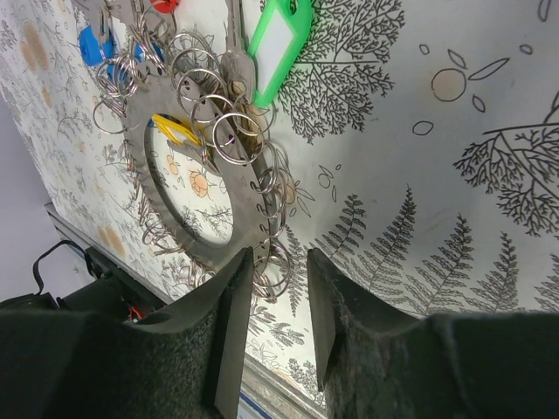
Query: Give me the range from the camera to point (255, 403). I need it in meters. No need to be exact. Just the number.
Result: 0.30
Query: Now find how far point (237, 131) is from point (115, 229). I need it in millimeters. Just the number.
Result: 273
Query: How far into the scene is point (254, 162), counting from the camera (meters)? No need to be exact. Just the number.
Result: 0.16
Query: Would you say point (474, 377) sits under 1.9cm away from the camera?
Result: no
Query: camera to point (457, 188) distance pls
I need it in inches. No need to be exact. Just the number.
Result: 4
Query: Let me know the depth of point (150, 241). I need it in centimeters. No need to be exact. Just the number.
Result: 30
